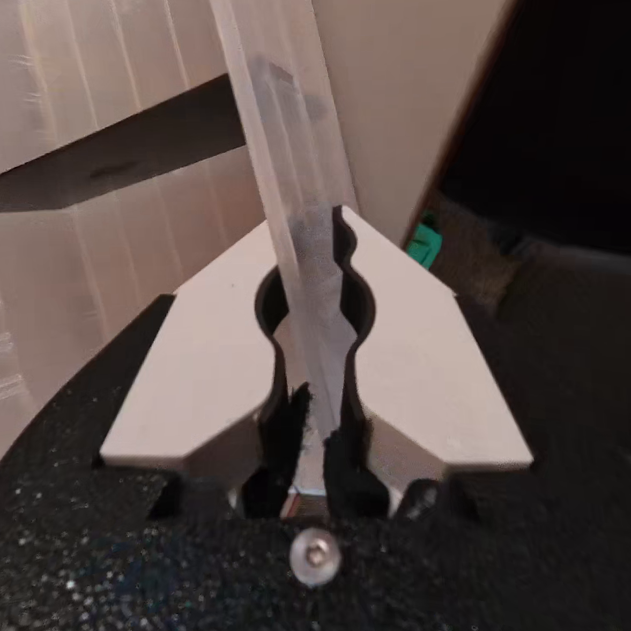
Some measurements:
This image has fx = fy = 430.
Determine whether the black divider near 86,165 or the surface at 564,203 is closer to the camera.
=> the black divider near 86,165
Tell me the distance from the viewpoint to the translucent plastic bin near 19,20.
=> 0.234 meters
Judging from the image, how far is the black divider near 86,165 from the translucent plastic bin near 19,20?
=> 0.142 meters
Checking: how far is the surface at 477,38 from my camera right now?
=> 0.170 meters
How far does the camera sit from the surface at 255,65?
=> 0.101 meters
